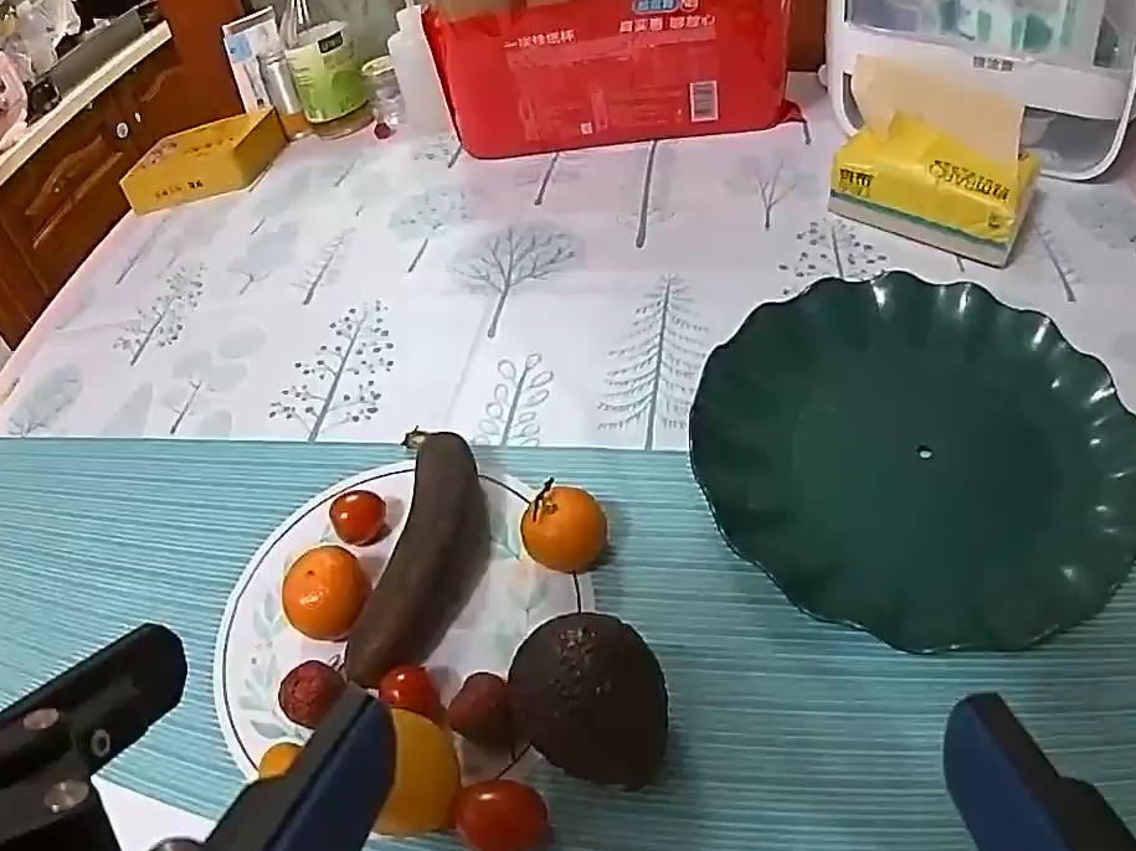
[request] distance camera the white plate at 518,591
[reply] 13.8 inches.
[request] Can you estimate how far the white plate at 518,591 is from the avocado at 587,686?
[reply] 3.9 inches.
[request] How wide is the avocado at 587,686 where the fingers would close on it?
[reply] 2.3 inches.
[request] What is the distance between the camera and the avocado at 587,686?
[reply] 10.4 inches.
